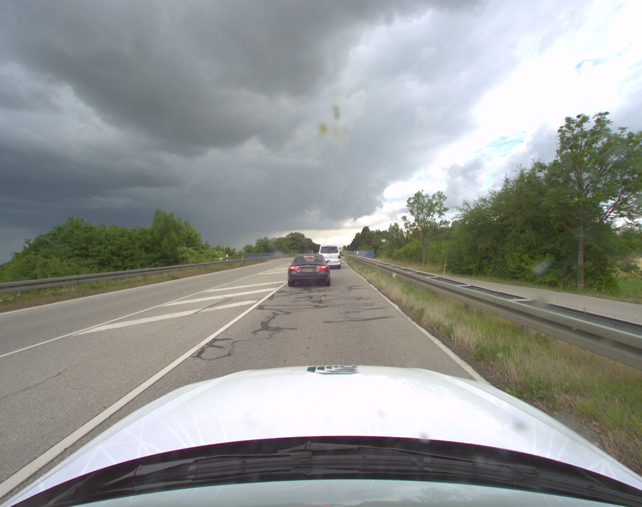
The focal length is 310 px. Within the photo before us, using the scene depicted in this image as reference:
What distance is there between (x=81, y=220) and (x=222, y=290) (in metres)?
19.5

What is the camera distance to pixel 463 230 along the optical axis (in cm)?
1569

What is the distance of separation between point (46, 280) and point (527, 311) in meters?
13.8

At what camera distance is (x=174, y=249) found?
25.7 meters

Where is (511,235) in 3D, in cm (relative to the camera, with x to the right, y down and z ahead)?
(799, -73, 1272)

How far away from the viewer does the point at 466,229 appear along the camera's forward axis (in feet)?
51.5

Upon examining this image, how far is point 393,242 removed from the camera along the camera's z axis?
129ft

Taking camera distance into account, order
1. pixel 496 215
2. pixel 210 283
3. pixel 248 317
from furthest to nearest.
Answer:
pixel 210 283, pixel 496 215, pixel 248 317

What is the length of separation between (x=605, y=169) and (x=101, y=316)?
1558 cm

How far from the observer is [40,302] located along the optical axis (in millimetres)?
9917

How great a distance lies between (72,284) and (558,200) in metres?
17.5

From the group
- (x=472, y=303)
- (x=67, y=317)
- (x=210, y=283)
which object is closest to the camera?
(x=472, y=303)

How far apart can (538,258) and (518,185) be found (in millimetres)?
3170

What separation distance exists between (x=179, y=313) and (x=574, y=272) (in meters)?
13.8

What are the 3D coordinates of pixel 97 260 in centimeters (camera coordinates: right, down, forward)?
(-1491, 46, 2100)

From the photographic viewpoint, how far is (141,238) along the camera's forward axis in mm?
25099

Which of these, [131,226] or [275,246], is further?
[275,246]

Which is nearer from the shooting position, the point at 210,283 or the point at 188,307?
the point at 188,307

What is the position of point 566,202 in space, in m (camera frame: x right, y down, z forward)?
(8.50, -1.76, 10.48)

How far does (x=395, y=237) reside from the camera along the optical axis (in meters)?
39.2

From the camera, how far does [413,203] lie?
2690 cm

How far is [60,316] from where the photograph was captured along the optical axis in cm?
792
